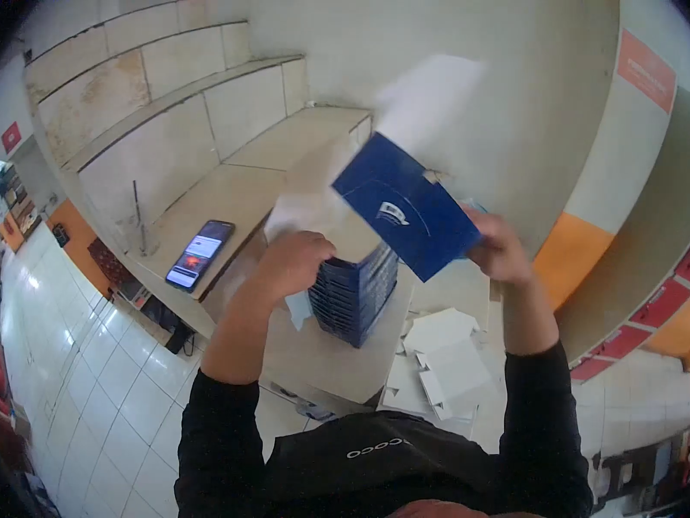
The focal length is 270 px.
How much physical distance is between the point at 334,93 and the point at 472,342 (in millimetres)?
1076

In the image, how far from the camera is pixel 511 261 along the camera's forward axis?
0.837 ft

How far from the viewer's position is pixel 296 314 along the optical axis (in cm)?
50.7

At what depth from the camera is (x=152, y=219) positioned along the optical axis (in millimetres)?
521

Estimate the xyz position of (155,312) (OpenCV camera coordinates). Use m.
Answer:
(-1.249, 0.351, 1.398)

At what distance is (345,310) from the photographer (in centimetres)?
47.1

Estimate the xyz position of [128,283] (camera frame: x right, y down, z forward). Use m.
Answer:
(-1.561, 0.175, 1.430)

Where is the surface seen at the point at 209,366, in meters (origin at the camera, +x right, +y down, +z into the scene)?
(-0.181, 0.144, 0.300)

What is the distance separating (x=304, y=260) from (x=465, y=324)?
0.704 m

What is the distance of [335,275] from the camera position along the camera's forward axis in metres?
0.420

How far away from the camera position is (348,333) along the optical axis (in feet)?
1.722

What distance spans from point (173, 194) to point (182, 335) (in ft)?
3.684

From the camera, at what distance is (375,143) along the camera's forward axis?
0.614 feet

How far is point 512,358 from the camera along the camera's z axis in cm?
31.6

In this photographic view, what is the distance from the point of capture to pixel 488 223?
0.251 meters
